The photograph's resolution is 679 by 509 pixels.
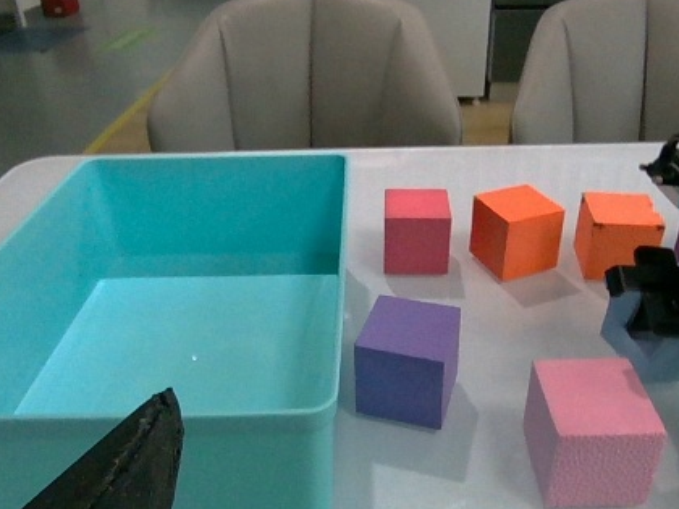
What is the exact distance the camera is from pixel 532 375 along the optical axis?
0.392 metres

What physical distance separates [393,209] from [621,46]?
696 millimetres

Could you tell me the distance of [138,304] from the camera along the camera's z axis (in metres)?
0.582

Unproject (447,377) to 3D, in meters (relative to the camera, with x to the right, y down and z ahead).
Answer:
(0.070, 0.080, 0.419)

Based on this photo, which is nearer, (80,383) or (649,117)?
(80,383)

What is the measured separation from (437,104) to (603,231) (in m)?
0.517

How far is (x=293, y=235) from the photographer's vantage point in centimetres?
62.9

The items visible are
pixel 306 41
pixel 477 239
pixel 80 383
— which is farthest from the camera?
pixel 306 41

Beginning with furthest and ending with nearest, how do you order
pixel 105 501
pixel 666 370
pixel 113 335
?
pixel 113 335 → pixel 666 370 → pixel 105 501

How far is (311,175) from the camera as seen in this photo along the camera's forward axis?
1.967 ft

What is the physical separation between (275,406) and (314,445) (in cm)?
14.3

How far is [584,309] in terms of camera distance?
54.2cm

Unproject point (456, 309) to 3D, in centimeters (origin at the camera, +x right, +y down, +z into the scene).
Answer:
(8.2, 3.8, 44.8)

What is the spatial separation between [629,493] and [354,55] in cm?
87.1

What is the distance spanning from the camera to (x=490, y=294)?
0.569m

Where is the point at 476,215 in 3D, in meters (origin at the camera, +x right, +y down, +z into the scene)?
(0.130, -0.037, 0.606)

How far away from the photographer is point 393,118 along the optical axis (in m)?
1.060

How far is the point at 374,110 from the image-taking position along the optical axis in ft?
3.581

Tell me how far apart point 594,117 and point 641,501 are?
2.750 feet

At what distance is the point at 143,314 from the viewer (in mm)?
567

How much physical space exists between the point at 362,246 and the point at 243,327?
0.169 metres

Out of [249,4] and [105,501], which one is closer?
[105,501]

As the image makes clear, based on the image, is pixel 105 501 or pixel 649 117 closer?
pixel 105 501
